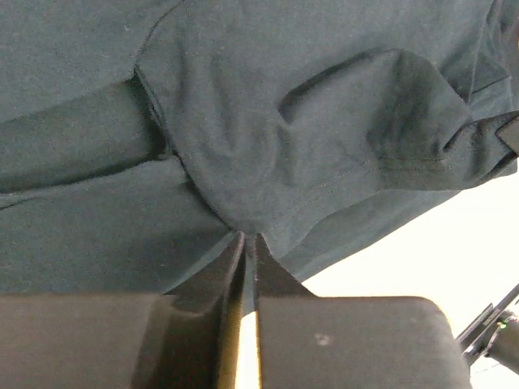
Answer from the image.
- Determine whether the black cloth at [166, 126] is positioned to the right of the gripper in the frame. Write 1 for yes and 0 for no.
- 0
- How far off is the black cloth from whoever took this picture? A rough figure will do.
- About 12 cm from the camera.
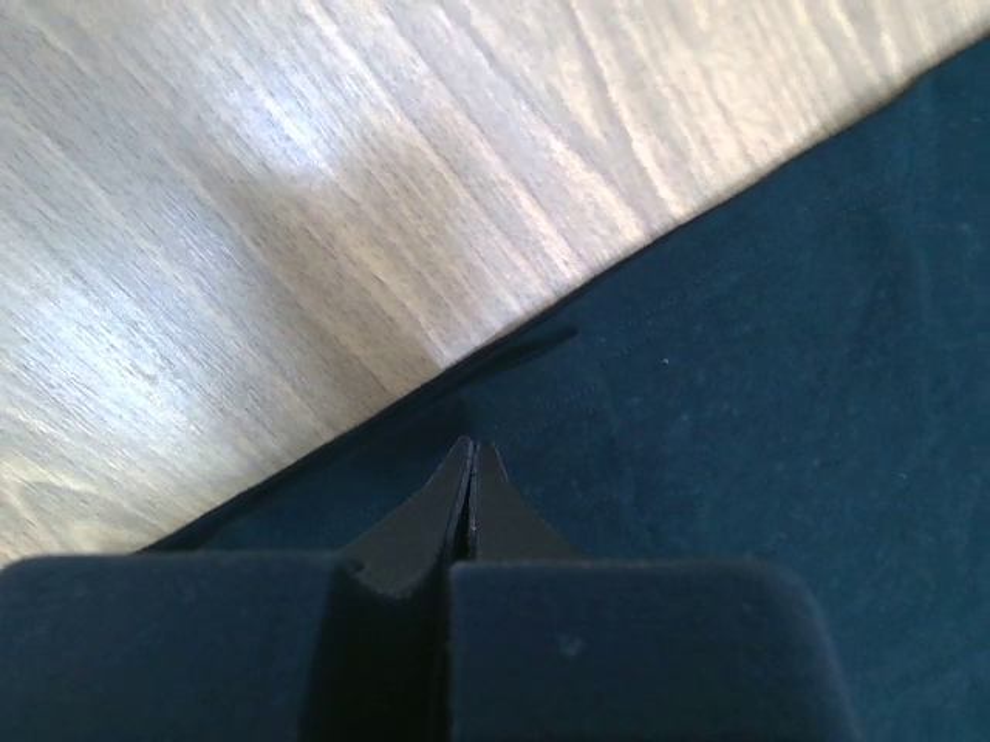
- Determine whether the black cloth at [764, 387] is positioned to the right of the gripper in the frame. Write 1 for yes and 0 for no.
- 1
- How far off is the black cloth at [764, 387] from whoever took this picture? A rough figure will do.
- About 18 cm from the camera.
